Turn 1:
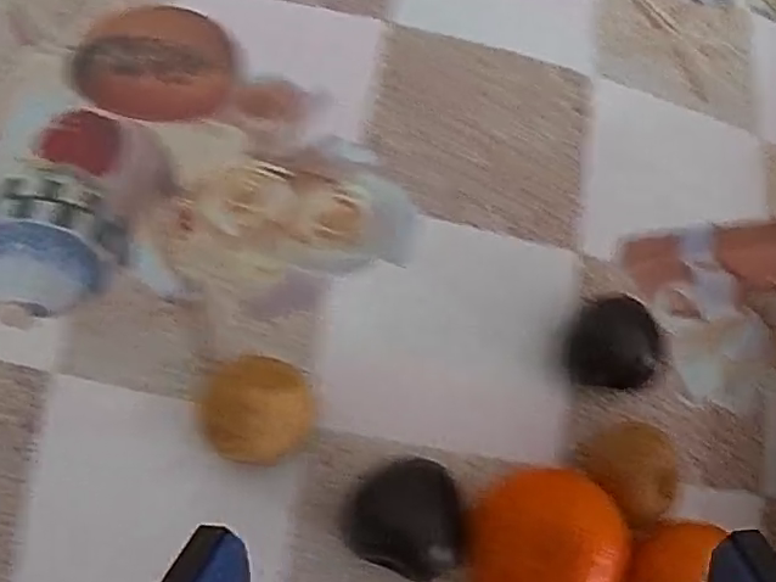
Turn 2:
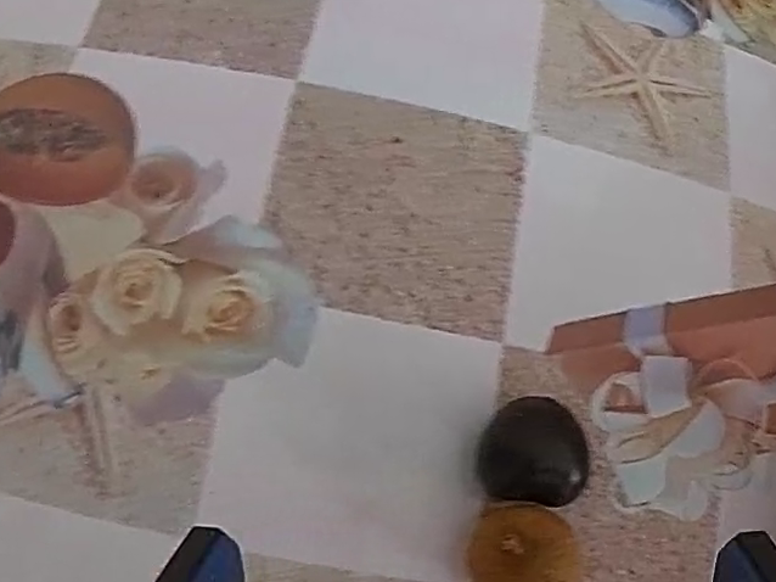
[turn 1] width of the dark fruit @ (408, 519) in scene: 28 millimeters
